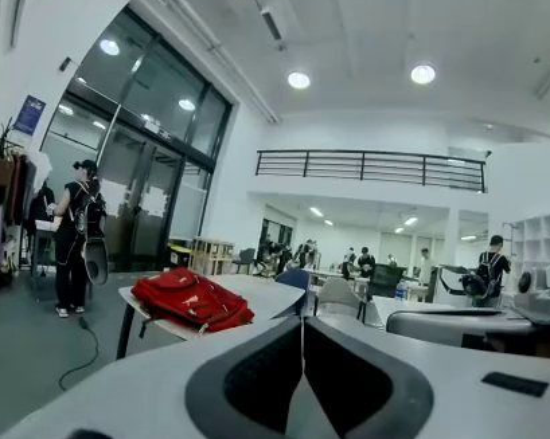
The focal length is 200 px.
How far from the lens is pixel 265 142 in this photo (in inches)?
221.35

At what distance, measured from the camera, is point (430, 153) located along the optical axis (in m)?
3.72

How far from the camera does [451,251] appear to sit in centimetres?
325.6

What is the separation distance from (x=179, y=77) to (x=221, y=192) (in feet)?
8.59

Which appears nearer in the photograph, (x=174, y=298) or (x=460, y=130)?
(x=174, y=298)

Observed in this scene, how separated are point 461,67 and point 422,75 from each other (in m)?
0.81

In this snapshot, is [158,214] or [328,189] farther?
[328,189]

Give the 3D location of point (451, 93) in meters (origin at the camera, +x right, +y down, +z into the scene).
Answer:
(3.665, -2.737, 2.944)

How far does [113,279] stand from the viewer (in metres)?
2.68

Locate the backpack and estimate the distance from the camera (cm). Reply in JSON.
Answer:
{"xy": [190, 298], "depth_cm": 82.6}

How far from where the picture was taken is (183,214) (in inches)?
163.29

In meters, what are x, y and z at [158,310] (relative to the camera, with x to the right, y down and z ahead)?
(-0.452, 0.346, 0.697)

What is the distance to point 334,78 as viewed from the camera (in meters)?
3.82

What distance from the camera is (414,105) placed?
3.66 m

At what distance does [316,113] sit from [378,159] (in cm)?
211.9

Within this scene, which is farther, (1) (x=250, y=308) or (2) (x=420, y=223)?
(2) (x=420, y=223)

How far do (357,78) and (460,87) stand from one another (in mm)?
2255

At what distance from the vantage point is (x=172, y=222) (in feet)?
12.87
